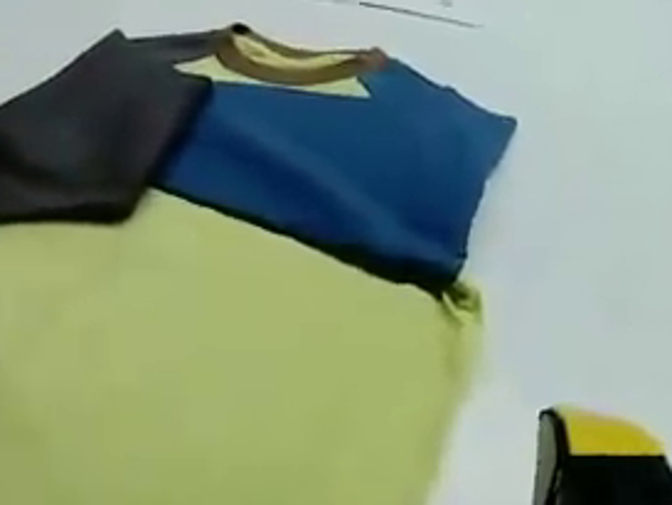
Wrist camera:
1. I'm wondering how far the surface at [210, 185] is from the surface at [496, 501]. (in meters) Number only.
0.207
2. Please report the distance between the lens and the surface at [409, 479]. (in meters) Number only.
0.177
3. Not the pixel distance, the real one: how far is the garment located at [249, 156] from the surface at [18, 250]? (in meters) Number only.
0.138
4. Depth of the garment located at [249, 156] from the viewer? (in meters) Number only.
0.284
5. Quick one: depth of the surface at [606, 3]? (in meters) Number only.
0.501
6. Give me the range from the camera to the surface at [294, 18]. (in meters) Number only.
0.432
7. depth from camera for the surface at [18, 250]
(in meters) Number only.
0.236
